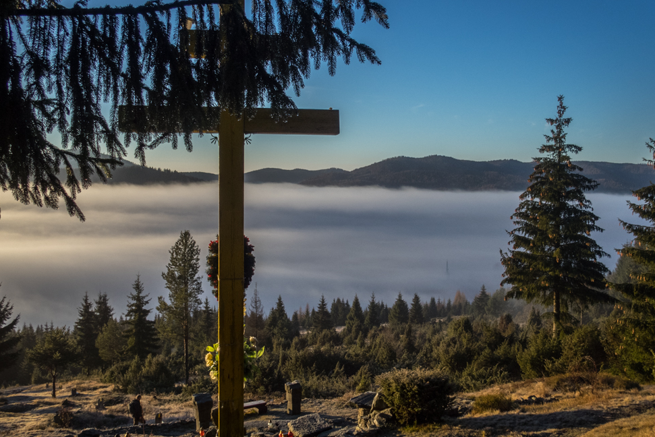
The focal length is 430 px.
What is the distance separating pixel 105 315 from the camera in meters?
40.5

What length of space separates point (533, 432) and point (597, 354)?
40.1 feet

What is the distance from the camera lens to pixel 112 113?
10.4 ft

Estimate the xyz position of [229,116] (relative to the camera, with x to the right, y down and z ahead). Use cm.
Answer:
(-116, -122, 526)

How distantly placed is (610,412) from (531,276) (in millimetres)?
14117

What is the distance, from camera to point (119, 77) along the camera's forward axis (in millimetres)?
3089

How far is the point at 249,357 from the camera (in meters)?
6.66

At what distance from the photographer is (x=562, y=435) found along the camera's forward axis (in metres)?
7.13

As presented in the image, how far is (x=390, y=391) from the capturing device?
849 cm

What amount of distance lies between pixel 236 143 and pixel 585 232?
20.4 metres

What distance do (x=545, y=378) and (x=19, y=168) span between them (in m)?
15.3

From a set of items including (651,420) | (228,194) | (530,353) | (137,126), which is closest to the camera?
(137,126)

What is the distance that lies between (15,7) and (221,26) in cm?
123

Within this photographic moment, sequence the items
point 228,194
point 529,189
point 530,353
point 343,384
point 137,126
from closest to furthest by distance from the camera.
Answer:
1. point 137,126
2. point 228,194
3. point 343,384
4. point 530,353
5. point 529,189

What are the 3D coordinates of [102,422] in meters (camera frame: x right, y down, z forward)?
(-5.91, 5.37, 11.57)

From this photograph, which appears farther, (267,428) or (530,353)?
(530,353)

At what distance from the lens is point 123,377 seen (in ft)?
76.2

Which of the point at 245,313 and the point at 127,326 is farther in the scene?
the point at 127,326

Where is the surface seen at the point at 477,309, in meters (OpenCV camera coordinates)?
(26.99, 16.27, 76.13)

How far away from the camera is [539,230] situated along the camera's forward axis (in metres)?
21.4

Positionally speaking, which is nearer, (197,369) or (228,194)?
(228,194)

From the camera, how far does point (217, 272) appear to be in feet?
18.6

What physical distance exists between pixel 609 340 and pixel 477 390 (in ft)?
19.7
